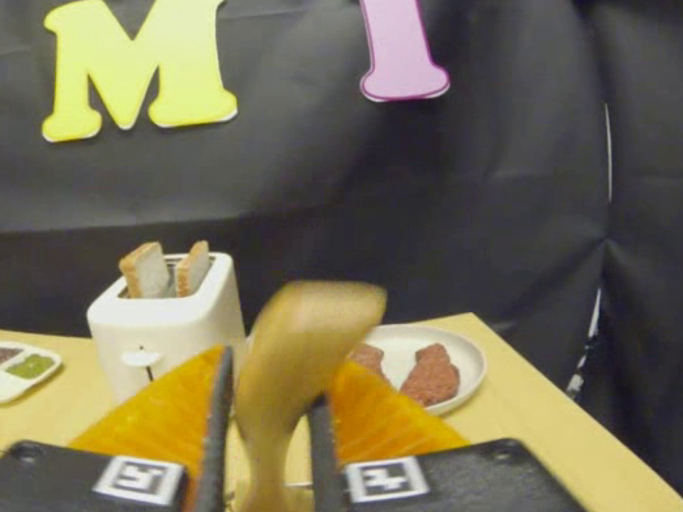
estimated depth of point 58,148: 22.3 inches.
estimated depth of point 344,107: 25.0 inches.
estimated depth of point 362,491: 2.7 inches.
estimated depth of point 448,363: 18.6 inches.
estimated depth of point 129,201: 24.2 inches.
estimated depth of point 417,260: 29.0 inches.
